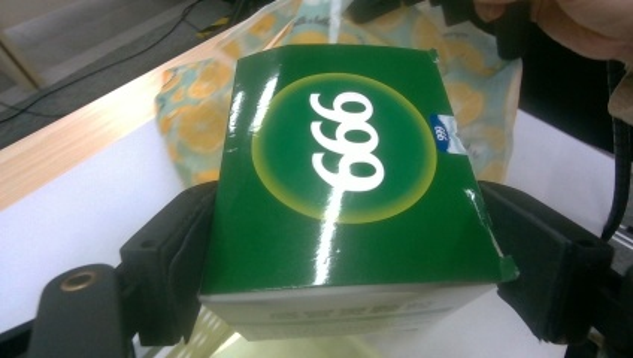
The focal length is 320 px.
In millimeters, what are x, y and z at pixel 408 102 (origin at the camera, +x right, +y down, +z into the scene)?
(28, -23, 96)

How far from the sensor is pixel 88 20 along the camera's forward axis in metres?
1.580

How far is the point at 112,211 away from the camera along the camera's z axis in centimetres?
33.0

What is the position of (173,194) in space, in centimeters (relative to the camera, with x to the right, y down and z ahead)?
(-15.1, 1.7, 34.5)

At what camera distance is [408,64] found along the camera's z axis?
0.107 metres

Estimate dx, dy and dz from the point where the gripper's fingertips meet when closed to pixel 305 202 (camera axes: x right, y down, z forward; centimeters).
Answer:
(-1.3, -0.1, -3.8)

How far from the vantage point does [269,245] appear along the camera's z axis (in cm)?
6.9

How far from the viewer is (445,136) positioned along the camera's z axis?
89 millimetres

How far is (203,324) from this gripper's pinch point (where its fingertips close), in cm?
19.4

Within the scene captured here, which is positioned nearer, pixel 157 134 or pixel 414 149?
pixel 414 149

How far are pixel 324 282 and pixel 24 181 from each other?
437 mm

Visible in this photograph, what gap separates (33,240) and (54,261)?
3.3 centimetres

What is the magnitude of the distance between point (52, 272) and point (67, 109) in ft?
4.174

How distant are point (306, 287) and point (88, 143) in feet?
1.407

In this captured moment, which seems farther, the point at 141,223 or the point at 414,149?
the point at 141,223

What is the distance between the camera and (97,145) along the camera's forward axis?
15.25 inches

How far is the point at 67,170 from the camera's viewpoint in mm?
350

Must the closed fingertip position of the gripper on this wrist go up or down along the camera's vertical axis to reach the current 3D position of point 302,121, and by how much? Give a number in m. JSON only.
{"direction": "up", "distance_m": 0.022}

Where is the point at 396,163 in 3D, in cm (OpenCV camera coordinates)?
(2.1, -0.4, 8.3)

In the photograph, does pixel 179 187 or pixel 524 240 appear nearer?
pixel 524 240

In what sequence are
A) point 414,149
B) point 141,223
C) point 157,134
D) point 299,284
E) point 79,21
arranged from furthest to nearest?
point 79,21, point 157,134, point 141,223, point 414,149, point 299,284

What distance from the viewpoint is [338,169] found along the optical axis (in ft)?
0.263

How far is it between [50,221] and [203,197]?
34.1 cm

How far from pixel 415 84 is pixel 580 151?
1.494 ft

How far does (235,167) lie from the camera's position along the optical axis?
0.080m

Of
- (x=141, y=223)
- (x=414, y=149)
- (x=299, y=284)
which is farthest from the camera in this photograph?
(x=141, y=223)

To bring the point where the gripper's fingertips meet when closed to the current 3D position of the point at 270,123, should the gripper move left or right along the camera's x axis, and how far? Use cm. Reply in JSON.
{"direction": "left", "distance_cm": 2.3}
